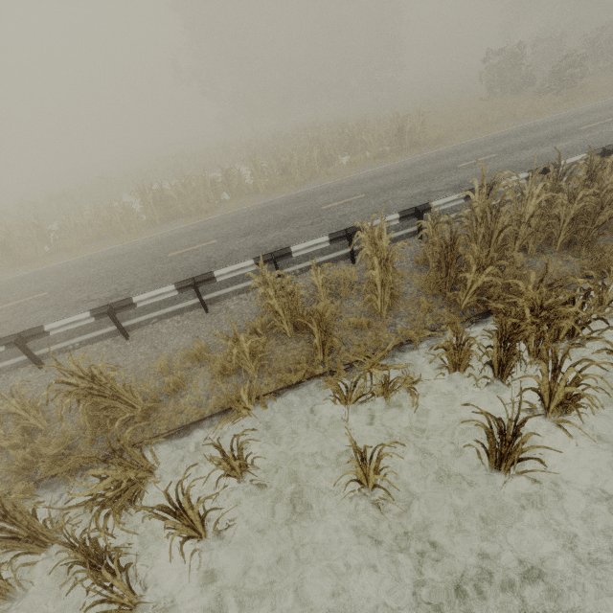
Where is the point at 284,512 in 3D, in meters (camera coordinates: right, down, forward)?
(-0.31, 3.01, 4.46)

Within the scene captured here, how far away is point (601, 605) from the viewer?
10.4 ft

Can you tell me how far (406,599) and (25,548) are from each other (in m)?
4.81

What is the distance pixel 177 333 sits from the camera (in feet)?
24.0

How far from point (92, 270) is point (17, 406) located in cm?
733

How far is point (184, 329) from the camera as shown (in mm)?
7426

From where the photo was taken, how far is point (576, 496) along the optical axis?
391cm

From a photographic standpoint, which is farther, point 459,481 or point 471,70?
point 471,70

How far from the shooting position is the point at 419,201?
1024 centimetres

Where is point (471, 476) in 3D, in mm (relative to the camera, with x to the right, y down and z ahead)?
(2346, 2414, 4352)

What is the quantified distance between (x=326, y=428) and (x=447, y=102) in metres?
32.6

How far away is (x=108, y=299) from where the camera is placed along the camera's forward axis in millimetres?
9062

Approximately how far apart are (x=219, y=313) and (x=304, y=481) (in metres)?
4.39

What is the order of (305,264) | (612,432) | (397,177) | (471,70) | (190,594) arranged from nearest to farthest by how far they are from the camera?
(190,594)
(612,432)
(305,264)
(397,177)
(471,70)

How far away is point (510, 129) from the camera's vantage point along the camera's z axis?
15648 mm

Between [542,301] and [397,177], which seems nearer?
[542,301]

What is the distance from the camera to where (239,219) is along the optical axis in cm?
1258

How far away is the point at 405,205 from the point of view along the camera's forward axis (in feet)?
33.5

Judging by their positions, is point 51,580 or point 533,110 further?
point 533,110

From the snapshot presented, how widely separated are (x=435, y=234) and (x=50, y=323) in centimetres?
907

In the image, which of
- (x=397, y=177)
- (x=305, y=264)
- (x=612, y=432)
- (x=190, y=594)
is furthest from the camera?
(x=397, y=177)
